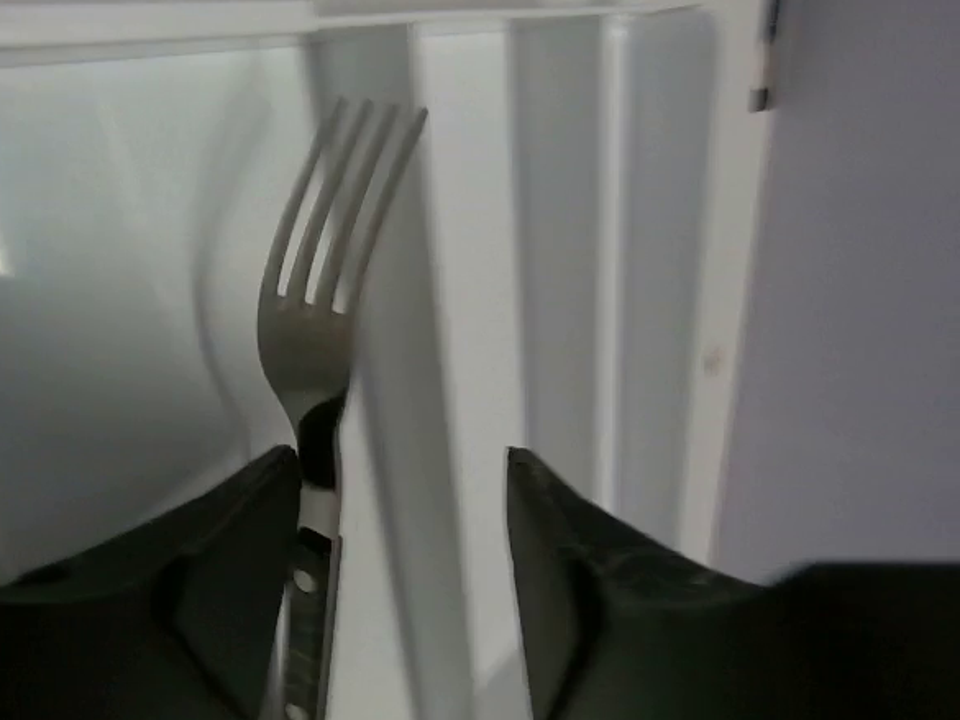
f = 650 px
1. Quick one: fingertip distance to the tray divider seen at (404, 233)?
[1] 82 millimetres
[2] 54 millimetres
[2]
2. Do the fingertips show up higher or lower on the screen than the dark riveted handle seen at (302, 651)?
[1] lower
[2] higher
[2]
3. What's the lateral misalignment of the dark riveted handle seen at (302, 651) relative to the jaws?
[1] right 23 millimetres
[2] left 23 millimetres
[2]
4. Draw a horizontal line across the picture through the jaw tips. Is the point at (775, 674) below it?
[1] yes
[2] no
[1]
